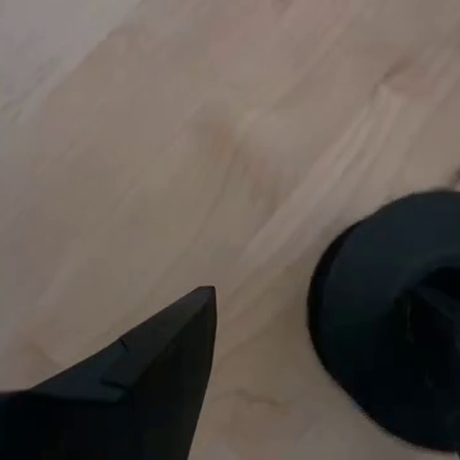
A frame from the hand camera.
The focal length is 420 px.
Input: What distance lies between the round black disc @ x=438, y=276 and the tips of the gripper in cm?
Output: ~3.4 centimetres
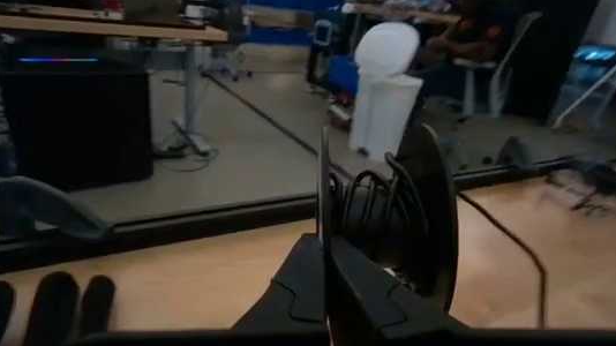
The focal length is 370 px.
Input: What distance lies between the disc @ x=430, y=211 and the tips of the gripper in cm?
Output: ~4.6 centimetres
